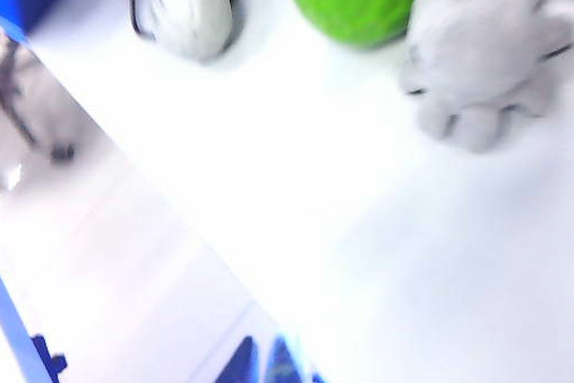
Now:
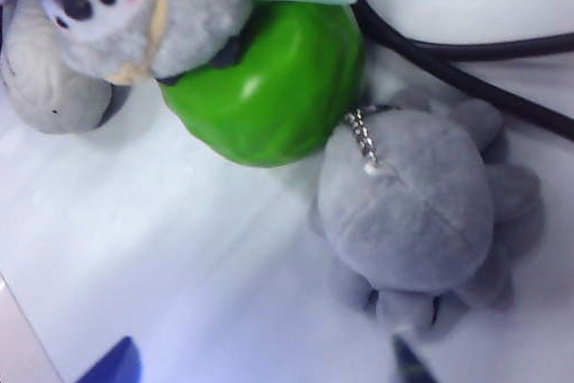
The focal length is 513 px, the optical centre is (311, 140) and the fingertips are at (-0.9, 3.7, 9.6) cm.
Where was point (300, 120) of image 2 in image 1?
out of view
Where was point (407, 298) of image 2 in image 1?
[480, 109]
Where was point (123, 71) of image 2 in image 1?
out of view
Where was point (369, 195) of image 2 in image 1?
[451, 10]
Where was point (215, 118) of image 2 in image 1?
out of view
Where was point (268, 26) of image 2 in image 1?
out of view
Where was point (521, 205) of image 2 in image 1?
[560, 39]
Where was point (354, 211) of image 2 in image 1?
[441, 22]
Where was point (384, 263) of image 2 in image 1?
[464, 59]
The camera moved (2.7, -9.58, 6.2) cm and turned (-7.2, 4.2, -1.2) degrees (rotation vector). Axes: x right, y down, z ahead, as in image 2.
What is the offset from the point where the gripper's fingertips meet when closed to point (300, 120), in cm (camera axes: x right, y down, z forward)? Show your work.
Same point in image 1: out of view, so can't triangulate
Estimated depth ≈ 17.4 cm
Right of the camera = (x - centre x) × depth / focal length = (300 - 311) × 17.4 / 513 = -0.4 cm
Down from the camera = (y - centre y) × depth / focal length = (120 - 140) × 17.4 / 513 = -0.7 cm
Offset = (right, down, depth) - fingertips = (-0.4, -0.7, 17.4) - (-0.9, 3.7, 9.6) = (0.5, -4.4, 7.8) cm
If I closed now, would that point be between the fingertips? no
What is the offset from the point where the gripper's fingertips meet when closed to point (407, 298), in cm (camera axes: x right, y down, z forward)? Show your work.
Same point in image 1: (480, 109)
Lens distortion: small
With the camera's turn undone = (480, 109) rotated by (7.2, -4.2, 1.2) degrees = (443, 48)
Shift in y = 48 - 298 = -250 px
Pixels from centre = 48 - 140 = -92 px
Depth = (focal length × move down - pixels from centre × move ahead) / shift = (513 × (-9.58) - (-92) × 6.2) / (-250) = (-4914.54 - (-570.4)) / (-250) = -4344.14 / (-250) = 17.4 cm
Right of the camera = (x - centre x) × depth / focal length = (407 - 311) × 17.4 / 513 = 3.3 cm
Down from the camera = (y - centre y) × depth / focal length = (298 - 140) × 17.4 / 513 = 5.4 cm
Offset = (right, down, depth) - fingertips = (3.3, 5.4, 17.4) - (-0.9, 3.7, 9.6) = (4.2, 1.7, 7.8) cm
If I closed now, would that point be between the fingertips? no
